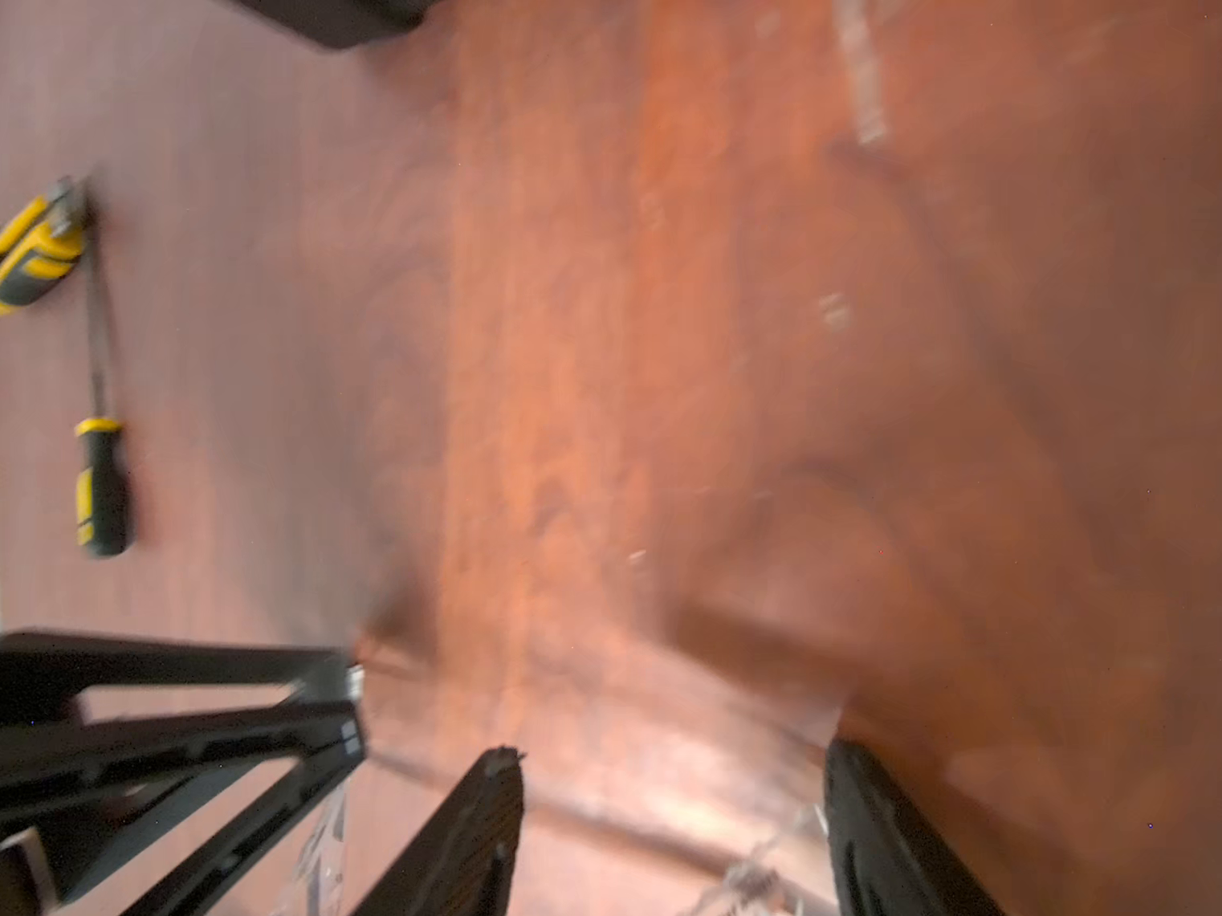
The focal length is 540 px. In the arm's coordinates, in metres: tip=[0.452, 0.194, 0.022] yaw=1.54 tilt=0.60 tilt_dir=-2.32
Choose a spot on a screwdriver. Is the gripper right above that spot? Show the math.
Screwdriver: pixel (101, 479)
Spot straight below the gripper: (715, 745)
Offset right in the image ≈ -0.309 m
Offset up in the image ≈ 0.033 m
Image right, in the arm's axes = (cos(yaw), sin(yaw)) = (cos(1.54), sin(1.54)) = (0.031, 1.000)
Image up, in the arm's axes = (-sin(yaw), cos(yaw)) = (-1.000, 0.031)
Move = offset right · image right + offset up · image up = -0.309 · (0.031, 1.000) + 0.033 · (-1.000, 0.031) = (-0.043, -0.308) m
Target = tip + move = (0.452, 0.194) + (-0.043, -0.308) = (0.409, -0.114) m
Distance to move = √((-0.043)² + (-0.308)²) = 0.311 m
Lined up (within 0.02 m)? 0.311 ≥ 0.02, so no
